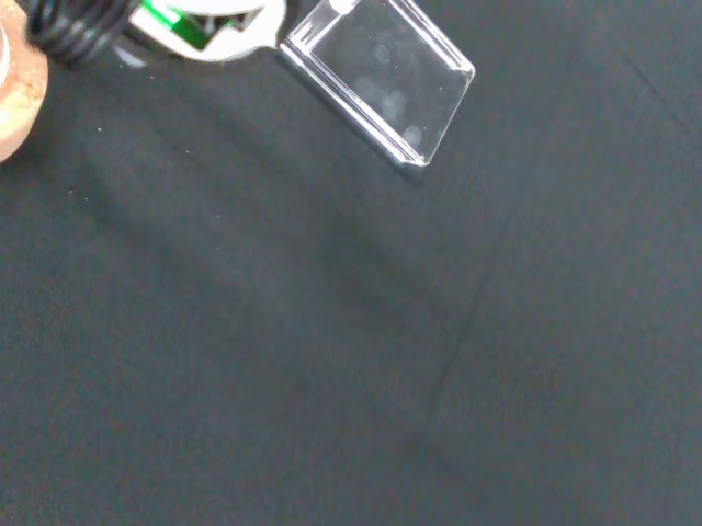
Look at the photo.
camera range to the spot at pixel x=422, y=102: 42.1 centimeters.
distance camera to the spot at pixel x=36, y=173: 28.1 centimeters.
depth of the spot at pixel x=145, y=361: 28.8 centimeters.
the spot at pixel x=559, y=258 depth: 46.3 centimeters.
the spot at pixel x=351, y=501 depth: 32.8 centimeters.
distance from camera to the spot at pixel x=615, y=220: 51.1 centimeters.
the spot at pixel x=146, y=277 distance from lens: 29.6 centimeters.
distance the spot at pixel x=146, y=277 to the spot at pixel x=615, y=220: 36.3 centimeters.
